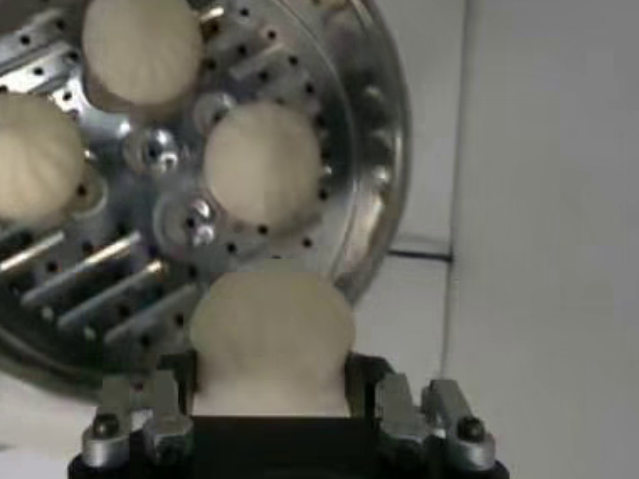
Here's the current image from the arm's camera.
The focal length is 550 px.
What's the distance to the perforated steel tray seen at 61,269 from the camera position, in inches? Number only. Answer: 12.8
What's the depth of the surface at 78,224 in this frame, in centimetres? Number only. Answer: 33.2
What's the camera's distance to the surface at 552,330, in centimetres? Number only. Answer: 43.1
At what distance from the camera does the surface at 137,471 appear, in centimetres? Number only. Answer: 11.6
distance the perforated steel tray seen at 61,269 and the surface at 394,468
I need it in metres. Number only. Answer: 0.270
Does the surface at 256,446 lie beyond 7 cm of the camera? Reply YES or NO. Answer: YES
